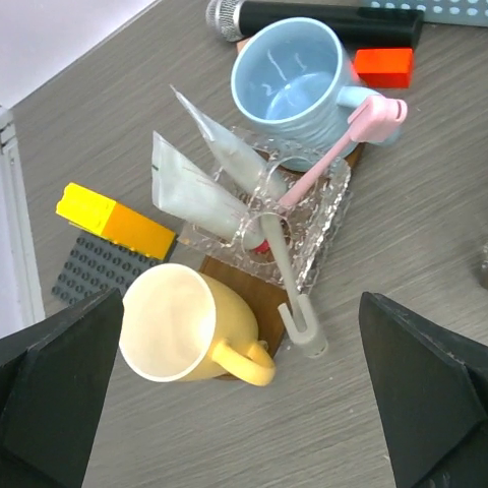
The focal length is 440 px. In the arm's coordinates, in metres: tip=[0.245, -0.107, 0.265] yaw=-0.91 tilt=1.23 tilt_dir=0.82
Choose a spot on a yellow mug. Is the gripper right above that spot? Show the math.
Yellow mug: pixel (188, 341)
Spot straight below the gripper: (299, 328)
Error right in the picture ≈ -0.136 m
Error up in the picture ≈ 0.013 m (measured in the arm's xy plane; from this camera angle, the point appears below the landing spot)
Picture right, in the arm's axes = (cos(yaw), sin(yaw)) = (cos(-0.91), sin(-0.91)) = (0.614, -0.790)
Picture up, in the arm's axes = (-sin(yaw), cos(yaw)) = (0.790, 0.614)
Move = error right × picture right + error up × picture up = -0.136 × (0.614, -0.790) + 0.013 × (0.790, 0.614) = (-0.073, 0.115) m
Goal = tip + move = (0.245, -0.107) + (-0.073, 0.115) = (0.172, 0.008) m
Length of the move = √((-0.073)² + 0.115²) = 0.136 m
Lined up (within 0.02 m)? 0.136 ≥ 0.02, so no
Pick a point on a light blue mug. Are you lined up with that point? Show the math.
Light blue mug: pixel (299, 92)
Spot straight below the gripper: (299, 328)
Error right in the picture ≈ -0.030 m
Error up in the picture ≈ 0.240 m
Picture right, in the arm's axes = (cos(yaw), sin(yaw)) = (cos(-0.91), sin(-0.91)) = (0.614, -0.790)
Picture up, in the arm's axes = (-sin(yaw), cos(yaw)) = (0.790, 0.614)
Move = error right × picture right + error up × picture up = -0.030 × (0.614, -0.790) + 0.240 × (0.790, 0.614) = (0.171, 0.171) m
Goal = tip + move = (0.245, -0.107) + (0.171, 0.171) = (0.416, 0.064) m
Length of the move = √(0.171² + 0.171²) = 0.242 m
Lined up (within 0.02 m)? 0.242 ≥ 0.02, so no
